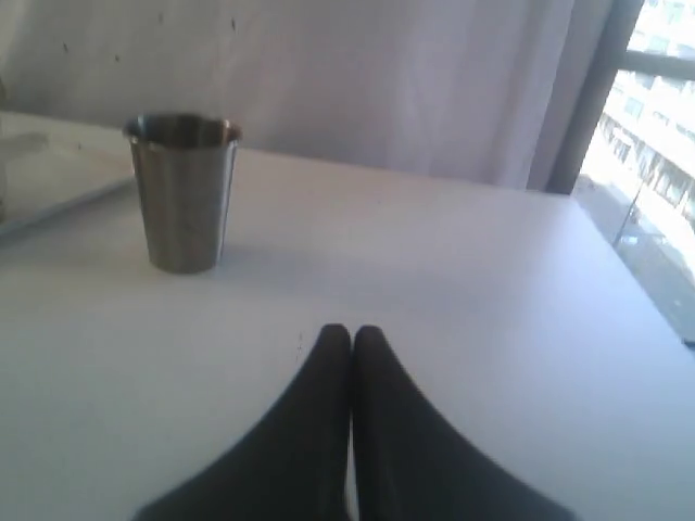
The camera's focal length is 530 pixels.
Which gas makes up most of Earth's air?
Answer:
Nitrogen
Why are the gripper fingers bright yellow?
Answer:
They aren't yellow; they're dark.
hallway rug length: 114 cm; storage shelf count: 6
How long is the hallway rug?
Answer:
114 cm
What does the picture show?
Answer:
It shows a gripper's view of a white surface with a shiny metal cup on it and buildings visible outside at the right.
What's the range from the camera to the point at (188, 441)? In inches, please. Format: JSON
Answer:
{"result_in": 12.6}
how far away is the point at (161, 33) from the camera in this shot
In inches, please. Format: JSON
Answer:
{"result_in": 27.9}
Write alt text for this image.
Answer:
A metal cup stands on a pale tabletop near a window, with dark gripper fingers in the foreground.
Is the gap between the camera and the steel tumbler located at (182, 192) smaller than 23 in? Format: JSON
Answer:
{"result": true}
